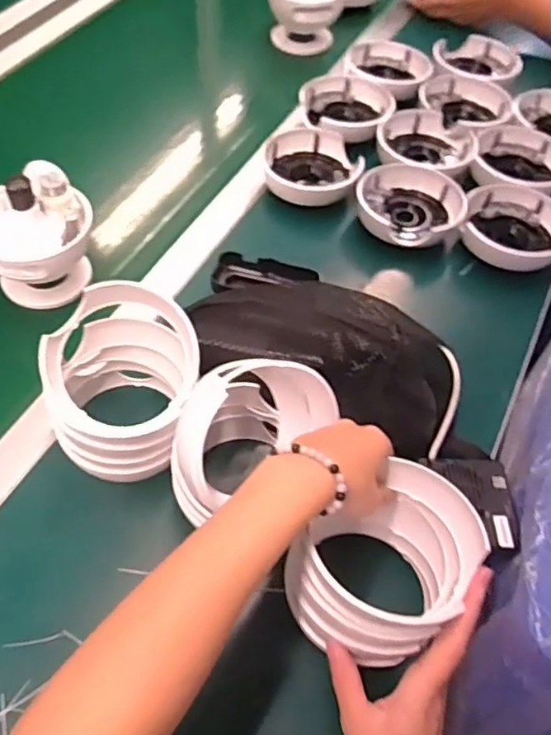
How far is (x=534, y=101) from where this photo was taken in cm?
88.3

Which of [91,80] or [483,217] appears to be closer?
[483,217]

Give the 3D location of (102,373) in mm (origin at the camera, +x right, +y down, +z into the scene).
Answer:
(-157, 7, 539)

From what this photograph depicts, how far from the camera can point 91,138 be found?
1.451 metres

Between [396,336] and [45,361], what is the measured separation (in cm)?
28.9

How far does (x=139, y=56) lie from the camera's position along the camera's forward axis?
57.19 inches

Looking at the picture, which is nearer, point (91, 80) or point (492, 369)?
point (492, 369)

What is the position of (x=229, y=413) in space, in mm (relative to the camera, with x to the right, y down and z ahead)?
(-40, 41, 515)

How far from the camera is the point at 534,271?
713 millimetres

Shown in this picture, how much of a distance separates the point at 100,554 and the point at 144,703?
22.2 centimetres

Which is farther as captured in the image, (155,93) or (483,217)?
(155,93)

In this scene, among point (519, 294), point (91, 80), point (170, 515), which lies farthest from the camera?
point (91, 80)

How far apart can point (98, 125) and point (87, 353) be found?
112.0cm

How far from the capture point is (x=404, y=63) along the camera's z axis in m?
0.936

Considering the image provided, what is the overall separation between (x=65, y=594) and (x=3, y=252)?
0.326 meters

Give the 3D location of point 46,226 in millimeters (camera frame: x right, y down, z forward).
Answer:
(-225, -135, 595)

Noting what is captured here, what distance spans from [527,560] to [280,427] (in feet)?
0.677

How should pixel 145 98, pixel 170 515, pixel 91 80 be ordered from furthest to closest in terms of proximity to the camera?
pixel 145 98
pixel 91 80
pixel 170 515

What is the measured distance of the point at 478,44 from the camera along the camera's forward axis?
0.976 m

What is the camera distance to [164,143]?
1638 mm

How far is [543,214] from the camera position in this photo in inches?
28.87

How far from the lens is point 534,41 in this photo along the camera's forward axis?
1026mm

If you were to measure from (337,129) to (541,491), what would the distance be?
0.544 meters
